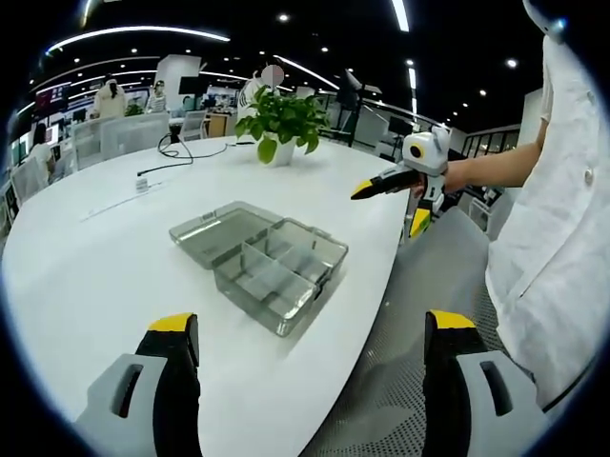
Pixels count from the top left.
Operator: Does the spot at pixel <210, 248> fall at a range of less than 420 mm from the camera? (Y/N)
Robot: Y
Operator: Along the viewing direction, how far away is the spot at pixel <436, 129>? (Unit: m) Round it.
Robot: About 0.27 m
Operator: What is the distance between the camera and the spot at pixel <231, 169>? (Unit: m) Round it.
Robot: About 0.63 m
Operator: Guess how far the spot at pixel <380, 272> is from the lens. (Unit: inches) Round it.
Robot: About 13 in
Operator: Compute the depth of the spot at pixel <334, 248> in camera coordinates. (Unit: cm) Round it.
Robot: About 30 cm
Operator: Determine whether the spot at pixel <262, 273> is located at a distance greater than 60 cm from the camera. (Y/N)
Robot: N
